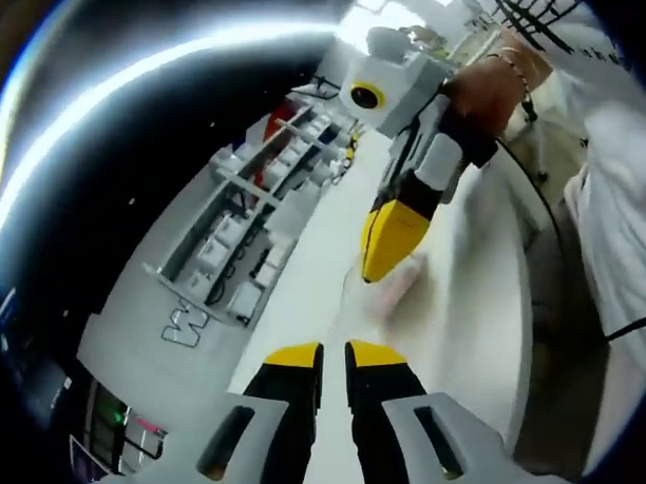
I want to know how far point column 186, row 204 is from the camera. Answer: 2.767 meters.
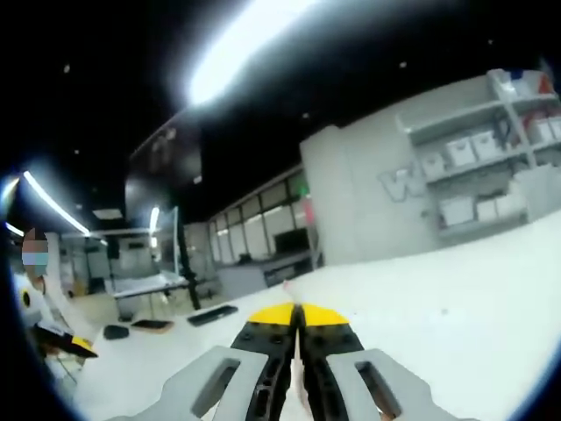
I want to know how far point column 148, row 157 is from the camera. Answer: 0.602 meters.
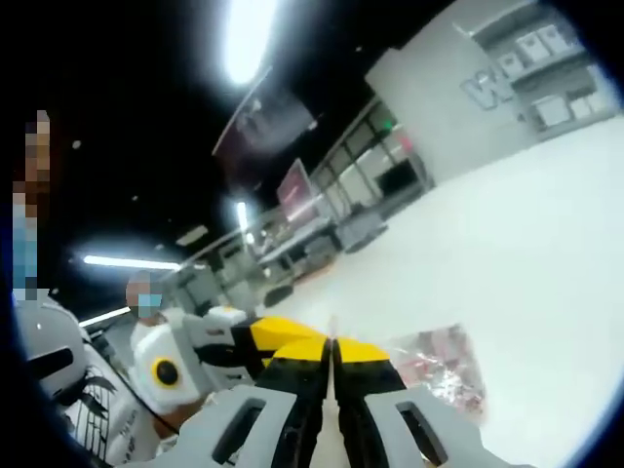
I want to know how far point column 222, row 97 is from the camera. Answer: 1.716 meters.
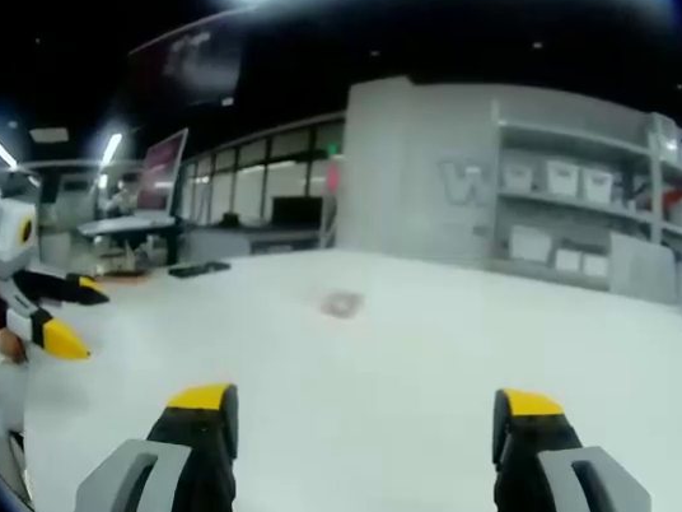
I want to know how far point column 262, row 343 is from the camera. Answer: 0.301 meters.
